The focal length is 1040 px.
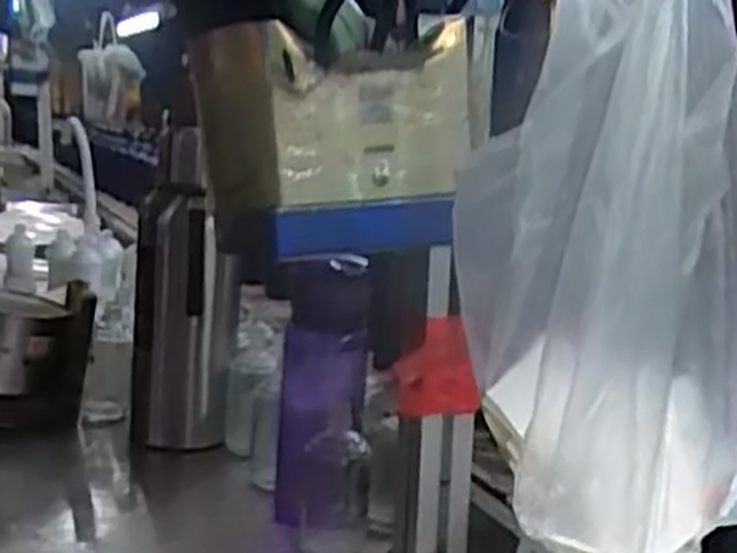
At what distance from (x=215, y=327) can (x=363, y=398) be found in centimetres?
17.0

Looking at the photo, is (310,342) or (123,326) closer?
(310,342)

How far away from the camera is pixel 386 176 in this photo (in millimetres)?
642

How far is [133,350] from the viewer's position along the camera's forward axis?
3.567ft

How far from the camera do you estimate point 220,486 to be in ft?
3.264

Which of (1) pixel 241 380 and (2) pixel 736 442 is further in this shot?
(1) pixel 241 380

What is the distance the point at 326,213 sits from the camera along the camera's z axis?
2.040 feet

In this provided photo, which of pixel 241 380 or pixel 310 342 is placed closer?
pixel 310 342

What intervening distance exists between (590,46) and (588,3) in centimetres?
1.9

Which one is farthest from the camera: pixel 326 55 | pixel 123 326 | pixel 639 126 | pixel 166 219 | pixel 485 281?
pixel 123 326

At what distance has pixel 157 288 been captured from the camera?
1059mm

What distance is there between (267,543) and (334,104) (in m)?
0.394

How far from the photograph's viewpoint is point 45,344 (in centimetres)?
110.4

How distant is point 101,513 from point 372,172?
1.355 feet

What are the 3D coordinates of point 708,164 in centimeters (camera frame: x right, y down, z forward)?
(15.5, -5.1, 48.1)

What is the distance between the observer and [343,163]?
607 millimetres

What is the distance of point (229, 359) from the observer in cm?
107.0

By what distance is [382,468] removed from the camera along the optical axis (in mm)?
954

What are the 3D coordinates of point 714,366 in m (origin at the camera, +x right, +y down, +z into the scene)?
(0.171, 0.045, 0.522)

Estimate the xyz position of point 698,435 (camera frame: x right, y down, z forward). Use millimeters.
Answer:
(167, 80, 530)

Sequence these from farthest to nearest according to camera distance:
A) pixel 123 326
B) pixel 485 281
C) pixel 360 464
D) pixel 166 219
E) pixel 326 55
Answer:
1. pixel 123 326
2. pixel 166 219
3. pixel 360 464
4. pixel 326 55
5. pixel 485 281

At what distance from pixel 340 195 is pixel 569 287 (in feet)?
0.694

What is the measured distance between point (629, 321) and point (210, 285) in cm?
64.9
